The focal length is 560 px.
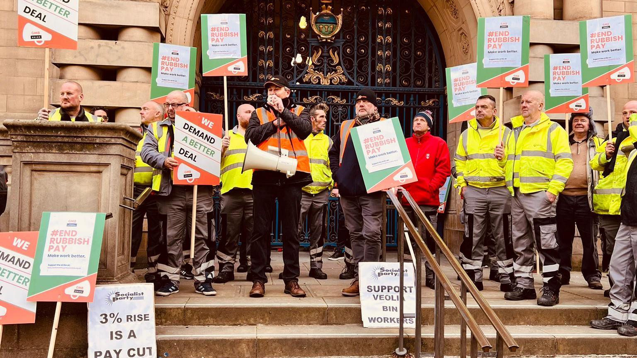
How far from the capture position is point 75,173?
4824mm

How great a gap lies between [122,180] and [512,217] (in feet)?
13.2

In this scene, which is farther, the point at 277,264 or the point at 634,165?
the point at 277,264

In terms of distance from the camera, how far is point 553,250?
5.74 metres

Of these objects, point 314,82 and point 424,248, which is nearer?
point 424,248

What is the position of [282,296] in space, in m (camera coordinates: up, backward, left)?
(-1.17, -5.57, 0.36)

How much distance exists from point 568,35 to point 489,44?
275cm

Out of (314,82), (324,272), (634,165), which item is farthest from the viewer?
(314,82)

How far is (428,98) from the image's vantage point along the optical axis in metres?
10.6

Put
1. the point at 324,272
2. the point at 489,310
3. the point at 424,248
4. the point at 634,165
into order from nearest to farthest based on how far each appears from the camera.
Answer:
the point at 489,310
the point at 424,248
the point at 634,165
the point at 324,272

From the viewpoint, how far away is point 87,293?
14.4 ft

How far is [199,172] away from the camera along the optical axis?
587 centimetres

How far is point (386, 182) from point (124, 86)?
14.8 feet

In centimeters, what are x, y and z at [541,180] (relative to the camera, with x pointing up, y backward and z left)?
(-1, -584, -231)

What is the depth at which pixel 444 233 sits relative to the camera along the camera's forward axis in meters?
10.4

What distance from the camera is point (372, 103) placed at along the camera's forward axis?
6.06m

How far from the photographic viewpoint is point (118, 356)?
4.40 metres

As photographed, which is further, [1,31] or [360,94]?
[1,31]

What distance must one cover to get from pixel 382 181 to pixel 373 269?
0.87 metres

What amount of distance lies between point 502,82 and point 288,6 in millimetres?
5052

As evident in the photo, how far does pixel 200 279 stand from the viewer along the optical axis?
5773mm

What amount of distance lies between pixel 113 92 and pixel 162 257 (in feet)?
10.4

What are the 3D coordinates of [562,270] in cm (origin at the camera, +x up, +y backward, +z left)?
(-112, -690, -299)
